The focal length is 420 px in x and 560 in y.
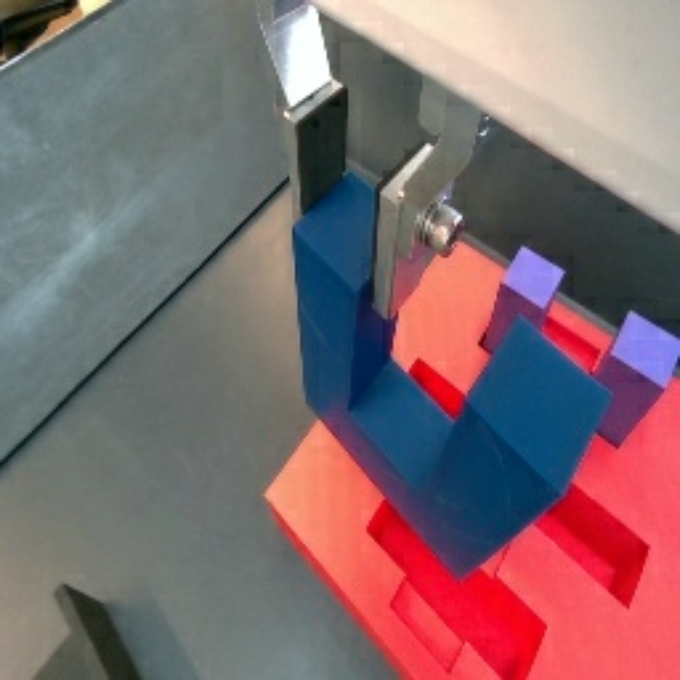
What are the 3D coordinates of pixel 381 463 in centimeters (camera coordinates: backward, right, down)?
(-19.4, 2.3, 4.4)

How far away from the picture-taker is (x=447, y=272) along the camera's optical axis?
345 mm

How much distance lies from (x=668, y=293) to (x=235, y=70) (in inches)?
17.95

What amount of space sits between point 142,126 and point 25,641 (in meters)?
0.355

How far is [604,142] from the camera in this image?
0.061m

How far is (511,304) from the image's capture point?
0.899 feet

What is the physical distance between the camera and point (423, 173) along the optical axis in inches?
4.40

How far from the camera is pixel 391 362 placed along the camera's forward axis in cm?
19.8

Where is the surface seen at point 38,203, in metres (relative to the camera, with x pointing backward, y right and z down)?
(-0.382, -0.274, -0.095)

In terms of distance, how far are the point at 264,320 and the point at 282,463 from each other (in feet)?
0.382

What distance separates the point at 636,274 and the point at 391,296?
317 millimetres

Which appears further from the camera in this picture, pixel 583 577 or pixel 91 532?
pixel 91 532

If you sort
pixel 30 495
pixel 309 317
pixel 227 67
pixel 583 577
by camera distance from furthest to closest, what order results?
pixel 227 67, pixel 30 495, pixel 583 577, pixel 309 317

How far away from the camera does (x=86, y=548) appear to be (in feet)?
1.067

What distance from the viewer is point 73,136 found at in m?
0.397

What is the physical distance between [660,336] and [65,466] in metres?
0.449

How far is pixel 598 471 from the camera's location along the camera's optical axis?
0.863 feet

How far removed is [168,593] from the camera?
30.5cm

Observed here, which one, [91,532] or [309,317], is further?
[91,532]

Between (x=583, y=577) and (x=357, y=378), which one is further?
(x=583, y=577)

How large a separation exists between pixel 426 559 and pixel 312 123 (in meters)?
0.235

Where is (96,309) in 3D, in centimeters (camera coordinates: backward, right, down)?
(-40.0, -22.9, -2.2)

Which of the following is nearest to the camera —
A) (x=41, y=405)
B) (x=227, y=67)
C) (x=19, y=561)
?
(x=19, y=561)
